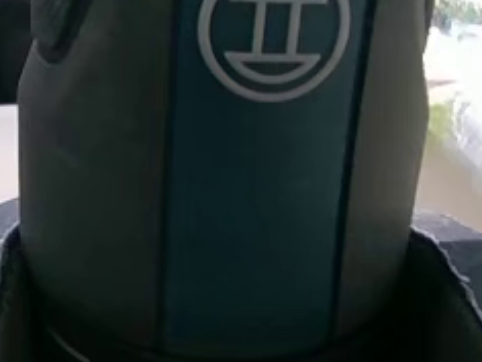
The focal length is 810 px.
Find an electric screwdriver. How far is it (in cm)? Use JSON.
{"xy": [237, 54], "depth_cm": 6.1}
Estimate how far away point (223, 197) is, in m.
0.064
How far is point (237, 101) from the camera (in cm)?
6.2
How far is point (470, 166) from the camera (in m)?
0.594
